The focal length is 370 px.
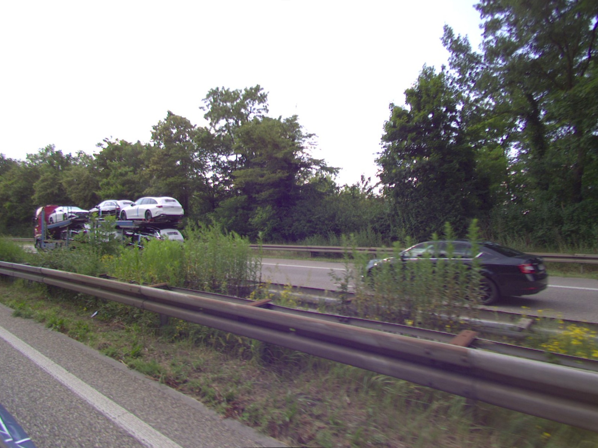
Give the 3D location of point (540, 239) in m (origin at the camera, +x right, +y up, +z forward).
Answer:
(10.83, -0.65, 17.09)

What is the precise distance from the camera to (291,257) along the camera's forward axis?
865 inches

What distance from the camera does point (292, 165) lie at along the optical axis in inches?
1096

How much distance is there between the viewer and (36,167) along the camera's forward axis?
2311 inches

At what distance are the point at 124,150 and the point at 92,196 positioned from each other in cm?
858

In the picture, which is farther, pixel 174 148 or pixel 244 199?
pixel 174 148

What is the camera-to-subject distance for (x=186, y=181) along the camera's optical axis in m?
32.1

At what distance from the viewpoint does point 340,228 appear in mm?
23440

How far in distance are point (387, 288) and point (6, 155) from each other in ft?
304

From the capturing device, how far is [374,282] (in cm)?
1228

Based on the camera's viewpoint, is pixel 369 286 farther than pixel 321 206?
No

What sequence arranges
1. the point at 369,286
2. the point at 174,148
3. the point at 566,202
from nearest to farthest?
the point at 369,286 → the point at 566,202 → the point at 174,148

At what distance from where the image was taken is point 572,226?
54.1 ft

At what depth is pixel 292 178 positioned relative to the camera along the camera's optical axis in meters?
26.4

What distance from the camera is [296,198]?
27559mm

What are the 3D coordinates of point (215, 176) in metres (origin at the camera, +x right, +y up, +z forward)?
(-7.01, 3.92, 31.27)

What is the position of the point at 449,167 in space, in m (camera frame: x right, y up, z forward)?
(7.54, 2.77, 18.96)

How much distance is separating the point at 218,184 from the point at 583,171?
81.2 feet

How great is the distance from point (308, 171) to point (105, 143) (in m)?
31.6

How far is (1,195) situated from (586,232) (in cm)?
7444

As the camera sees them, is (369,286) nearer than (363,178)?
Yes

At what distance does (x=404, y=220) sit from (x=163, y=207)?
13214 mm

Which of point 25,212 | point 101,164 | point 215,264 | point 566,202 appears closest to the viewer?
point 215,264
